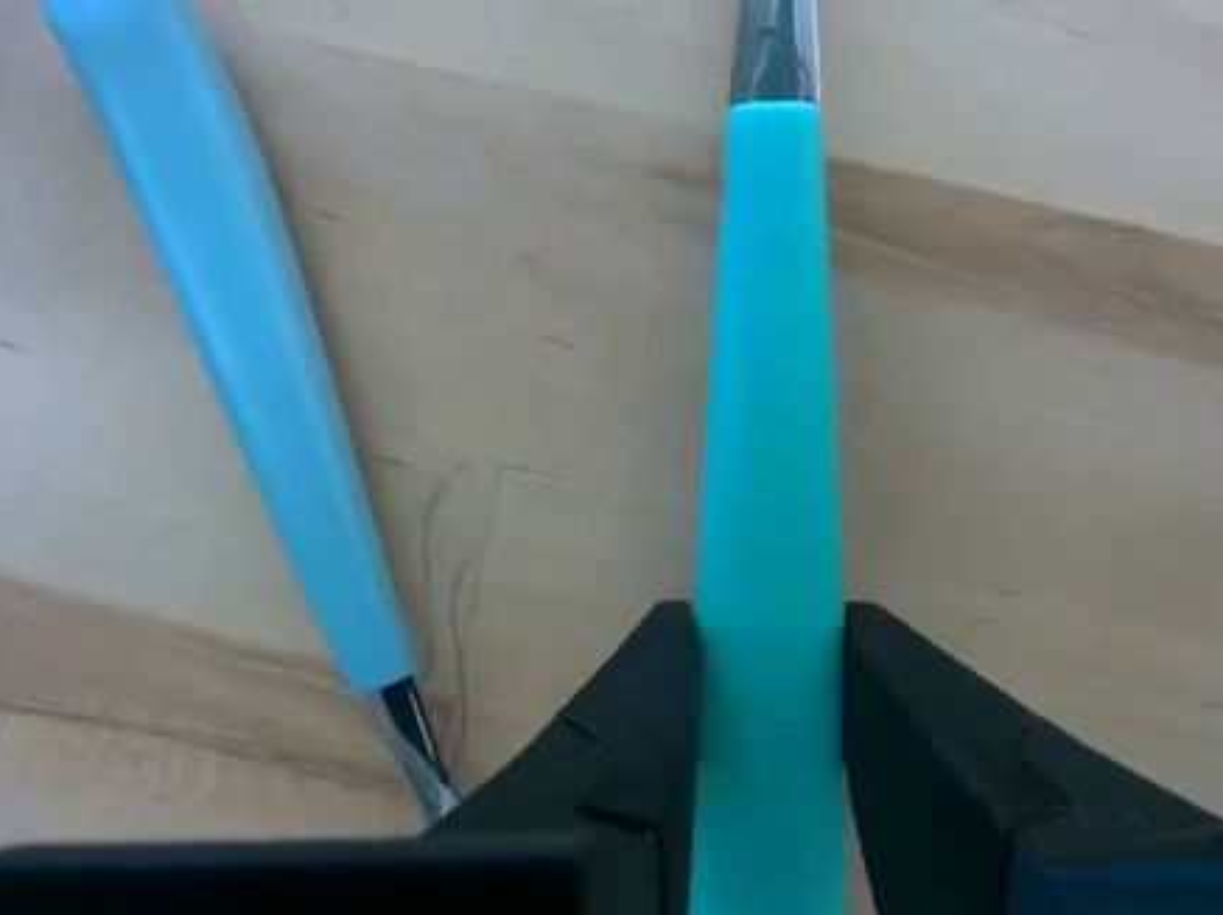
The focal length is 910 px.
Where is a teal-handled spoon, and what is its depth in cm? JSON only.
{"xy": [759, 334], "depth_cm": 9.2}
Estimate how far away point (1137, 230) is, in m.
0.10
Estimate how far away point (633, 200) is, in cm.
10.0
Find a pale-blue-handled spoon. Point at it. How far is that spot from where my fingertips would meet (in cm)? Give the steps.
Where the fingertips would meet: pixel (795, 657), depth ≈ 10.9 cm
Pale-blue-handled spoon: pixel (233, 334), depth ≈ 9.8 cm
Ahead = object depth - fingertip depth = 9.8 - 10.9 = -1.1 cm
Right of the fingertips ≈ -6.2 cm
Down from the fingertips ≈ -3.7 cm
Distance = √(ahead² + right² + down²) = √((-1.1)² + (-6.2)² + (-3.7)²) = 7.3 cm
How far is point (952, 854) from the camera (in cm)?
7.1
